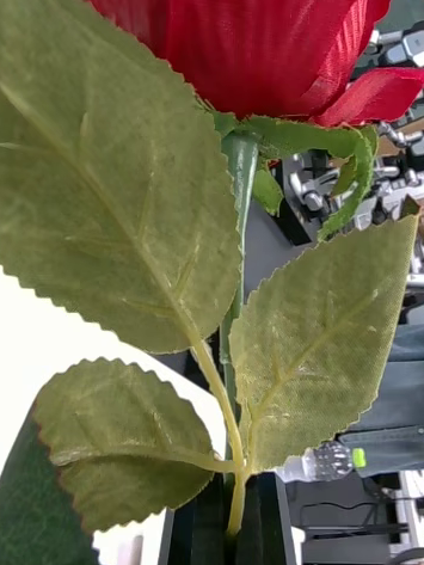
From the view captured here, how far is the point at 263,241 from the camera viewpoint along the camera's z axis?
3400 millimetres

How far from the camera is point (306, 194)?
4075mm

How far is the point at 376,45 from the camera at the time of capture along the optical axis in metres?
2.391

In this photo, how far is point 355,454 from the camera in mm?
847

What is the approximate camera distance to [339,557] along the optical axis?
114.40 inches

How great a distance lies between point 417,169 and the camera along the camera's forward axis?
3419 mm

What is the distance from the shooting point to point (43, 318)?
0.535 metres

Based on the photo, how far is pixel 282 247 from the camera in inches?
148.96

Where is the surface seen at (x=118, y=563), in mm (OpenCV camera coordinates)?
(-106, 320, 557)

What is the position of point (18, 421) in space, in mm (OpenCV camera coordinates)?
(-191, 137, 479)

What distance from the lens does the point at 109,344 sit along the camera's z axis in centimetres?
62.4

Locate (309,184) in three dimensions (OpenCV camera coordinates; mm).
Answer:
(876, -880, 4120)
